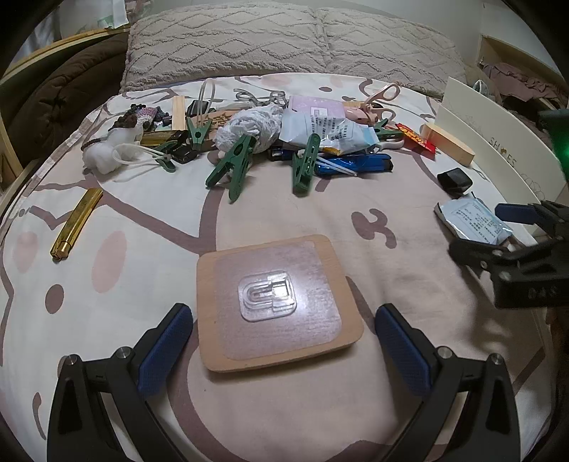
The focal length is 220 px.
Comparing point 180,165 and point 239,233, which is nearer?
point 239,233

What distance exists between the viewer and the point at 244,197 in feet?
0.52

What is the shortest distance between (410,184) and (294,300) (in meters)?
0.16

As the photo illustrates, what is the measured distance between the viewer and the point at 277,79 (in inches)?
13.58

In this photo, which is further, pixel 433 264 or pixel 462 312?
pixel 433 264

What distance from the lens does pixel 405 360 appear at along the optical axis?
7.0cm

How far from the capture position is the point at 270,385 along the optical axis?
0.08 meters

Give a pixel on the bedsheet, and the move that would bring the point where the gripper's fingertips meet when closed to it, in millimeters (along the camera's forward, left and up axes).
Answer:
(136, 311), offset (-37, 78, -1)

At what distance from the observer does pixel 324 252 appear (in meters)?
0.11

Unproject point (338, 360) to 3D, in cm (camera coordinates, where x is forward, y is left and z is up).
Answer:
(8.6, -2.5, -5.3)

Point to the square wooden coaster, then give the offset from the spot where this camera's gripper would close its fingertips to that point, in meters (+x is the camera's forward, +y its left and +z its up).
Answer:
[277, 302], offset (-0.037, 0.002, 0.009)

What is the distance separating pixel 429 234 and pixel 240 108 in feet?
0.83

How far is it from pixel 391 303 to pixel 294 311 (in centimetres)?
5.0

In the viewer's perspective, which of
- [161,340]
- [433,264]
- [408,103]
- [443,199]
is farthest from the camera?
[408,103]

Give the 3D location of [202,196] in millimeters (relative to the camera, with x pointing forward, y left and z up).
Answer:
(157, 61, 37)

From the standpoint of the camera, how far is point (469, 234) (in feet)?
0.41

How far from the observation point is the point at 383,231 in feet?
0.44

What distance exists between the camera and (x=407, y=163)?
0.19 m

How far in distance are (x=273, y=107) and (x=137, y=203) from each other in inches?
6.21
